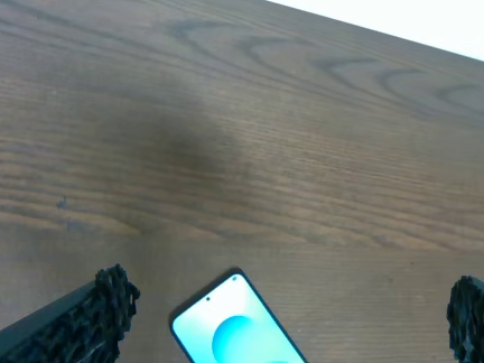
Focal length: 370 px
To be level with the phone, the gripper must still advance 140 mm.
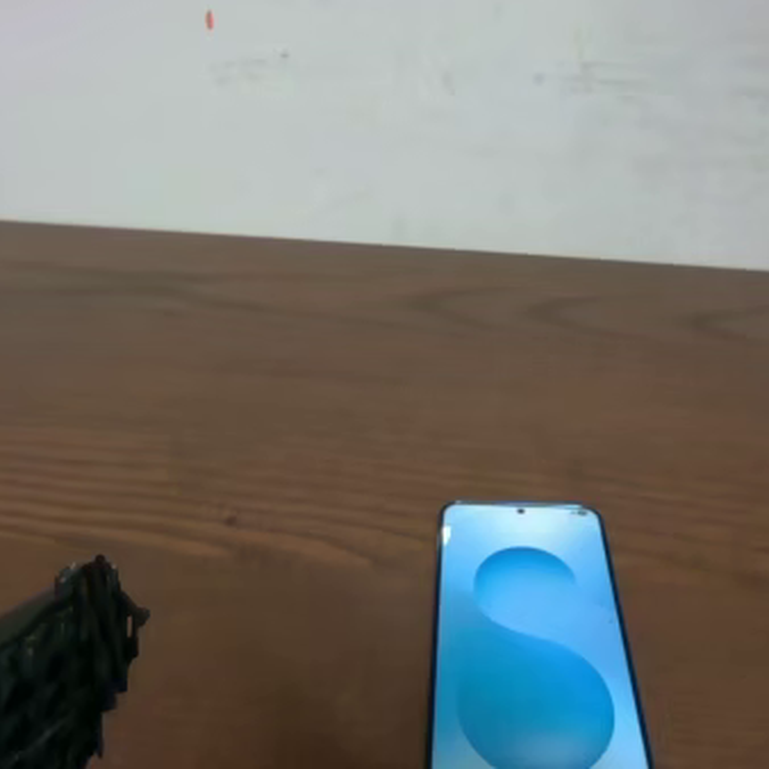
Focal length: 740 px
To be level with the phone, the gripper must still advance 116 mm.
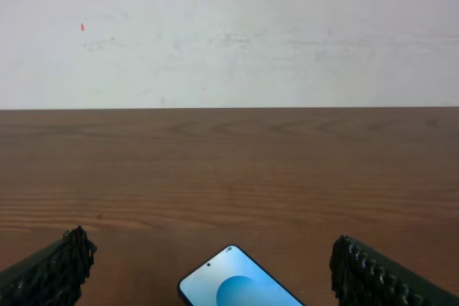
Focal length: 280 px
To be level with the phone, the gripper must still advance 104 mm.
